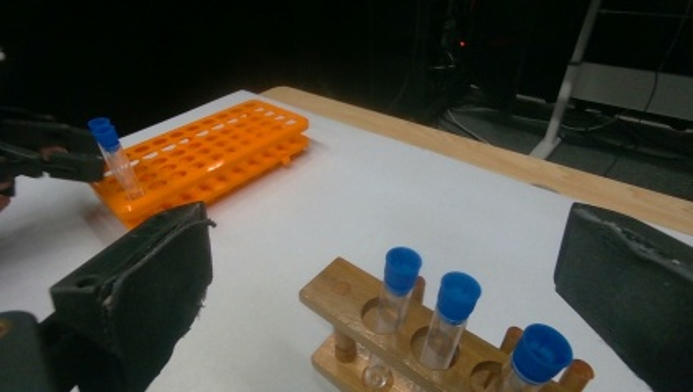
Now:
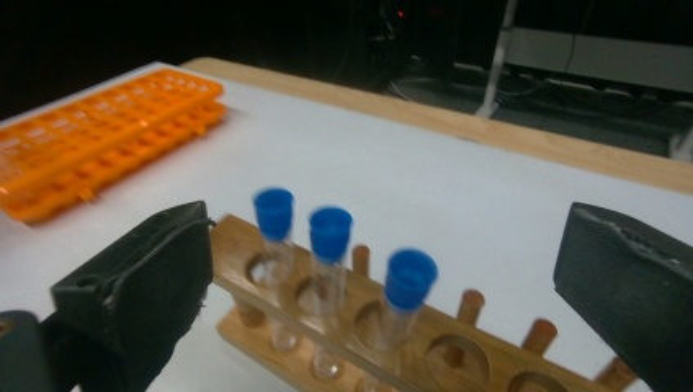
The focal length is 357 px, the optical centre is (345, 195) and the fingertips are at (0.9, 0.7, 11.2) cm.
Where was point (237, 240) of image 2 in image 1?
[350, 285]
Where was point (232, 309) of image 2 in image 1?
[329, 342]
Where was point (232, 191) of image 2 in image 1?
[317, 223]
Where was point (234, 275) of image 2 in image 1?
[339, 312]
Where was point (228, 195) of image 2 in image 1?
[313, 226]
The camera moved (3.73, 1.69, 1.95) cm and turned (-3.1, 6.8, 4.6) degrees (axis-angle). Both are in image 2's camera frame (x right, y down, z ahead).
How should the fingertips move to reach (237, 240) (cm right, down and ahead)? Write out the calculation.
Match in image 1: (350, 285)
Lens distortion: small
With the camera's turn undone = (350, 285) rotated by (3.1, -6.8, -4.6) degrees = (314, 266)
Shift in x = 314 - 237 = 77 px
Pixels from centre = 314 - 345 = -31 px
Depth = (focal length × move right - pixels from centre × move ahead) / shift = (357 × 3.73 - (-31) × 1.95) / 77 = (1331.61 - (-60.45)) / 77 = 1392.06 / 77 = 18.1 cm
Right of the camera = (x - centre x) × depth / focal length = (237 - 345) × 18.1 / 357 = -5.5 cm
Down from the camera = (y - centre y) × depth / focal length = (240 - 195) × 18.1 / 357 = 2.3 cm
From the fingertips = (right, down, depth) - fingertips = (-5.5, 2.3, 18.1) - (0.9, 0.7, 11.2) = (-6.4, 1.6, 6.9) cm
Would closing now pinch that exact spot? no
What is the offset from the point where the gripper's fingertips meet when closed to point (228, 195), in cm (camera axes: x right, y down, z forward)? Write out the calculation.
Match in image 1: (313, 226)
Lens distortion: small
With the camera's turn undone = (313, 226) rotated by (3.1, -6.8, -4.6) degrees = (272, 211)
Shift in x = 272 - 228 = 44 px
Pixels from centre = 272 - 345 = -73 px
Depth = (focal length × move right - pixels from centre × move ahead) / shift = (357 × 3.73 - (-73) × 1.95) / 44 = (1331.61 - (-142.35)) / 44 = 1473.96 / 44 = 33.5 cm
Right of the camera ≈ -11.1 cm
Down from the camera ≈ 0.0 cm
From the fingertips = (right, down, depth) - fingertips = (-11.1, 0.0, 33.5) - (0.9, 0.7, 11.2) = (-12.0, -0.7, 22.3) cm
Would closing now pinch that exact spot? no
